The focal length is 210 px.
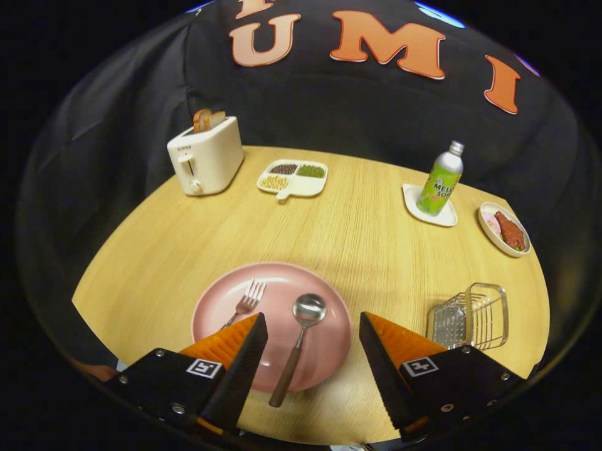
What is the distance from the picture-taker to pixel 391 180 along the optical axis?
19.73 inches

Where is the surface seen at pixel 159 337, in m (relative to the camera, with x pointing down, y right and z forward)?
(0.188, -0.218, 0.207)

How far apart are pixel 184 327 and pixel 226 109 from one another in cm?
91.8

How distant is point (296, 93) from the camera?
57.8 centimetres

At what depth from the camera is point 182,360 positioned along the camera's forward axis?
6.3 centimetres

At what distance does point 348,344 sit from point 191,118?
1.074m

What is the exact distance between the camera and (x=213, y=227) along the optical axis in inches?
14.88

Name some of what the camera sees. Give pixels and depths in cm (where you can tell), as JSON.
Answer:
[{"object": "small white dish", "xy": [433, 213], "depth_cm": 38.4}, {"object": "green bottle", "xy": [439, 181], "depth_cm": 33.3}, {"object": "cream toaster", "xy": [206, 156], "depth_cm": 37.3}, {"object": "pink plate", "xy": [283, 279], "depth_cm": 28.1}, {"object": "spoon", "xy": [299, 341], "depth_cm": 21.4}, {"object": "wire cutlery holder", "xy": [469, 316]}]

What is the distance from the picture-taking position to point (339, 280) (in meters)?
0.291

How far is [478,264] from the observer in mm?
283

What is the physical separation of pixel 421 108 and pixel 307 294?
0.679 meters

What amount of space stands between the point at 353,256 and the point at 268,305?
0.526 ft

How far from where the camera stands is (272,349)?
20.9 centimetres

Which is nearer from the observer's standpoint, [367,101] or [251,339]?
[251,339]

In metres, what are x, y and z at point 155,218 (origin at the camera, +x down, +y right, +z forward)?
(-0.024, -0.348, 0.404)

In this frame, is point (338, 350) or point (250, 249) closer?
point (338, 350)

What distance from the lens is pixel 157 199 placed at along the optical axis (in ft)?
1.512

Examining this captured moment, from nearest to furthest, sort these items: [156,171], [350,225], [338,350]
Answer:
[338,350] → [350,225] → [156,171]
